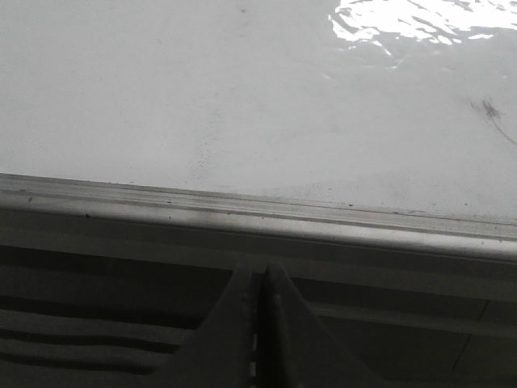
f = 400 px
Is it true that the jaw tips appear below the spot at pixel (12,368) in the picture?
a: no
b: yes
a
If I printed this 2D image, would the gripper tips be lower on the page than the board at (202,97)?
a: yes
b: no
a
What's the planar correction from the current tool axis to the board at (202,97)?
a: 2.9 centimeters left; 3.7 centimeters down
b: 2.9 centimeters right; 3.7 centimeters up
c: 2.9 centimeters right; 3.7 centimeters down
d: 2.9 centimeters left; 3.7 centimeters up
d
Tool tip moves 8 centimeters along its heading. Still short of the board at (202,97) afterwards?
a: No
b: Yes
b
